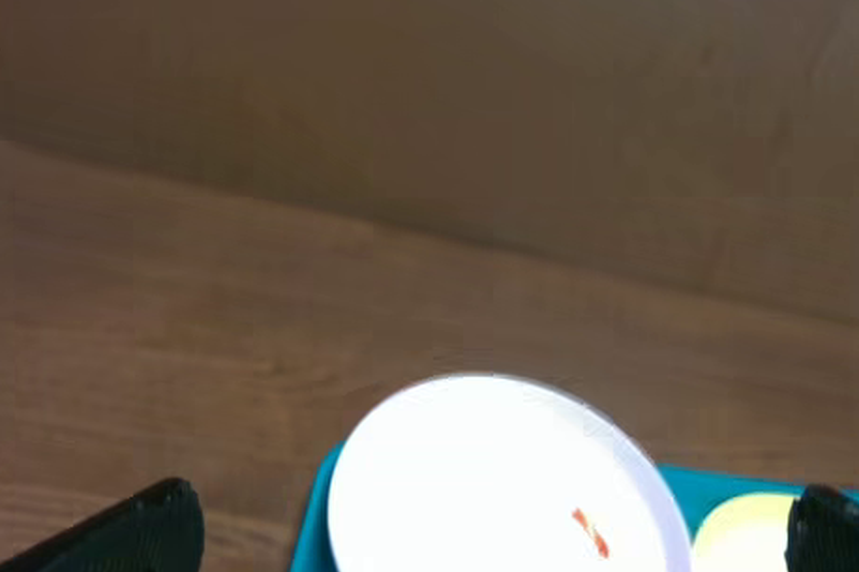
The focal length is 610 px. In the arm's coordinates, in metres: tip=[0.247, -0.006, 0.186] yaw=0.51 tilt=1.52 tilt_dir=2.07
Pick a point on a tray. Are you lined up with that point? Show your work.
Tray: at (704, 494)
Going straight down, the gripper lands: below the picture
Gap right in the picture ≈ 0.180 m
Gap up in the picture ≈ 0.204 m
Picture right, in the arm's axes = (cos(yaw), sin(yaw)) = (cos(0.51), sin(0.51)) = (0.873, 0.488)
Picture up, in the arm's axes = (-sin(yaw), cos(yaw)) = (-0.488, 0.873)
Move = gap right × picture right + gap up × picture up = 0.180 × (0.873, 0.488) + 0.204 × (-0.488, 0.873) = (0.058, 0.266) m
New position = tip + move = (0.247, -0.006) + (0.058, 0.266) = (0.305, 0.260) m
Length of the move = √(0.058² + 0.266²) = 0.272 m
Lined up (within 0.02 m)? 0.272 ≥ 0.02, so no
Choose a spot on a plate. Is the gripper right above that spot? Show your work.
Plate: at (507, 526)
Going straight down, the gripper lands: below the picture
Gap right in the picture ≈ 0.053 m
Gap up in the picture ≈ 0.152 m
Picture right, in the arm's axes = (cos(yaw), sin(yaw)) = (cos(0.51), sin(0.51)) = (0.873, 0.488)
Picture up, in the arm's axes = (-sin(yaw), cos(yaw)) = (-0.488, 0.873)
Move = gap right × picture right + gap up × picture up = 0.053 × (0.873, 0.488) + 0.152 × (-0.488, 0.873) = (-0.028, 0.159) m
New position = tip + move = (0.247, -0.006) + (-0.028, 0.159) = (0.219, 0.153) m
Length of the move = √((-0.028)² + 0.159²) = 0.161 m
Lined up (within 0.02 m)? 0.161 ≥ 0.02, so no
